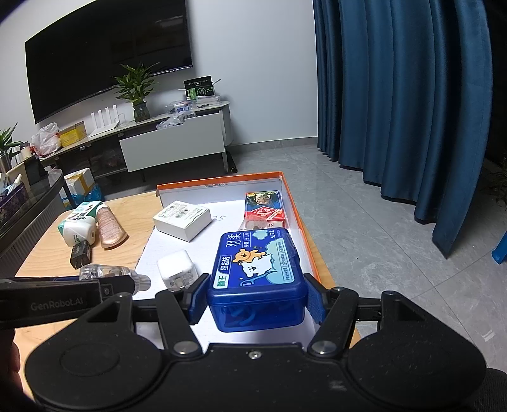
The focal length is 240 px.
### How broad is the blue tin at pixel (257, 289) in centimeters? Format: JSON
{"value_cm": 5.1}

